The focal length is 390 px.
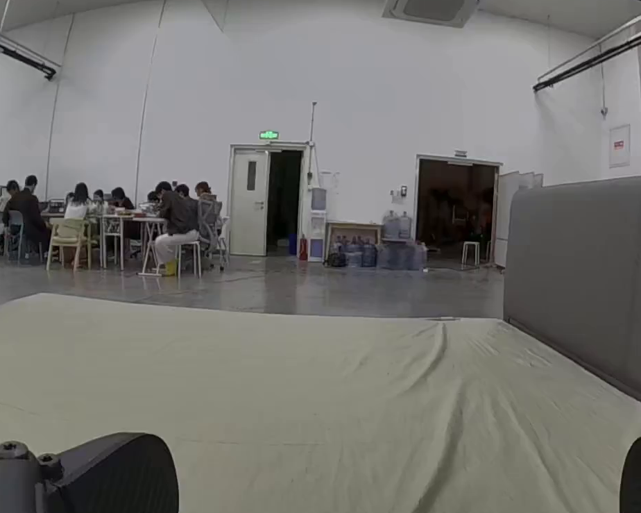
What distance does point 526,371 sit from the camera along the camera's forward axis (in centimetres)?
87.8

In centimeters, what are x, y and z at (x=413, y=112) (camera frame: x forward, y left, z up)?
(698.4, -170.3, 273.1)

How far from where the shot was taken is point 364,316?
3654 mm

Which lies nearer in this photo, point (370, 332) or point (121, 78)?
point (370, 332)

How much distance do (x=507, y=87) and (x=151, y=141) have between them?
7.200m

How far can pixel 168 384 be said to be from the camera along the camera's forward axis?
2.675 ft

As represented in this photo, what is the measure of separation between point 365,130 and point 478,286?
3.623 metres

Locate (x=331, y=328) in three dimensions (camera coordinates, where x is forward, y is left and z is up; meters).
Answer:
(1.317, -0.033, -0.243)

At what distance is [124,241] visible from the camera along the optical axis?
5.564m

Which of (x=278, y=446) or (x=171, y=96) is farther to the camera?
(x=171, y=96)

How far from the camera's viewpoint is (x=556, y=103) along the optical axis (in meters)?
6.752

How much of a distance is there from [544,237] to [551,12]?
25.699 feet

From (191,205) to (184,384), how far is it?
4.575 metres

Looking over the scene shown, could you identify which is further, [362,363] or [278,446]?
[362,363]

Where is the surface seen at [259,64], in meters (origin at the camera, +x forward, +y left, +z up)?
(7.039, 1.288, 3.663)

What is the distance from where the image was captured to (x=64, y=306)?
1.361 metres

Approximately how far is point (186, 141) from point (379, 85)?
12.689 ft

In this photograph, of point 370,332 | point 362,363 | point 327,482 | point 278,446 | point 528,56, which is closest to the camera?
point 327,482

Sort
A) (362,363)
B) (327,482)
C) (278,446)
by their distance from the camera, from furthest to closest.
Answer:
(362,363) > (278,446) > (327,482)

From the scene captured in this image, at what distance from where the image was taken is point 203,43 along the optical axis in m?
7.039

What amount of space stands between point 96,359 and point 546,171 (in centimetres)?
812.3

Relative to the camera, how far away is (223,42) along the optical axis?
7.022 meters

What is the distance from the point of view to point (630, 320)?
26.70 inches
